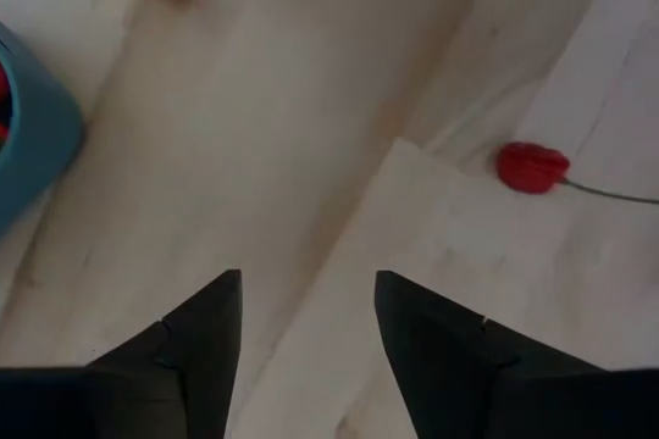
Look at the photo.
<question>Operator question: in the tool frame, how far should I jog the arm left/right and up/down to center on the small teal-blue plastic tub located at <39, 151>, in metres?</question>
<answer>The alignment correction needed for the small teal-blue plastic tub located at <39, 151> in the gripper frame is 0.10 metres to the left and 0.03 metres up.</answer>
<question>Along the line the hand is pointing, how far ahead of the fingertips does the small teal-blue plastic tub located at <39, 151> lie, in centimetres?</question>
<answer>6 centimetres along the approach axis.</answer>
